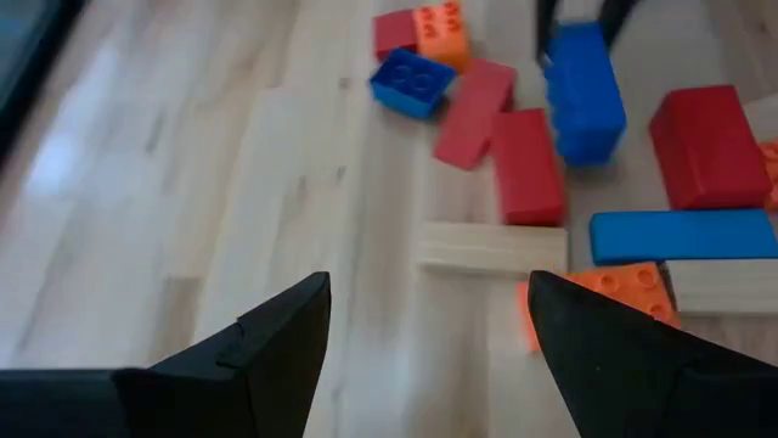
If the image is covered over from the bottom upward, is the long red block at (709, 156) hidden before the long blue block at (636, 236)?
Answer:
no
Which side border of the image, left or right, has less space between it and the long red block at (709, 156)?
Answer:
right
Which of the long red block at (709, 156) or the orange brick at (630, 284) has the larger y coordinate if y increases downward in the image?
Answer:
the orange brick
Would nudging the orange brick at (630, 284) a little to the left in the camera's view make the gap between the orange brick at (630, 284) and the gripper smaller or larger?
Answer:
smaller
